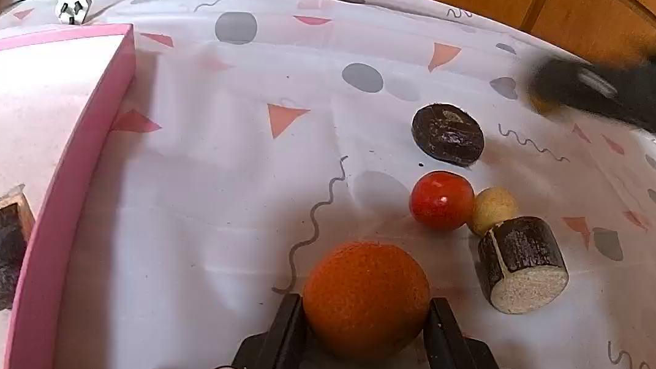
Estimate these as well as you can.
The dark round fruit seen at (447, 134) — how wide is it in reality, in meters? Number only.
0.045
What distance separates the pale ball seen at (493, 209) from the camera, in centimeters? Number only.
16.6
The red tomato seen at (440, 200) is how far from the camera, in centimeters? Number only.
15.9
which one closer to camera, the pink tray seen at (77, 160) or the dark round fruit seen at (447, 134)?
pink tray
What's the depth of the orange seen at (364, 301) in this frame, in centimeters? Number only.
10.3
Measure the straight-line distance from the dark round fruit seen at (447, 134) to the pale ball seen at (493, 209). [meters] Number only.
0.058
